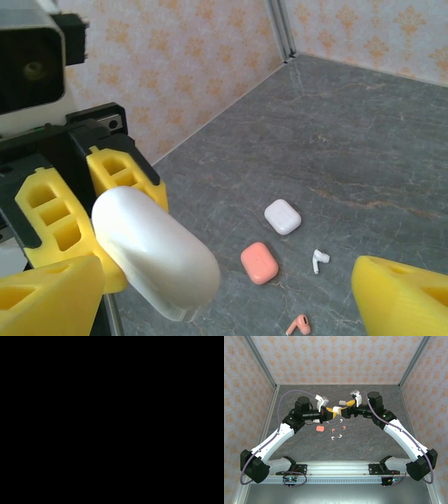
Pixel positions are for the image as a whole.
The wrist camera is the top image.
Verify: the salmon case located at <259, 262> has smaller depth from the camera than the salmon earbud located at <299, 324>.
nope
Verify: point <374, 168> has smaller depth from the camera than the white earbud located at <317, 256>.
nope
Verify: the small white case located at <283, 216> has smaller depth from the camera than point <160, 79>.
yep
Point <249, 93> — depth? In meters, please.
about 0.756 meters
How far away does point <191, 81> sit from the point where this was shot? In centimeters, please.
about 74.9 centimeters
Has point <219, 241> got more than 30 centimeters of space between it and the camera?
yep
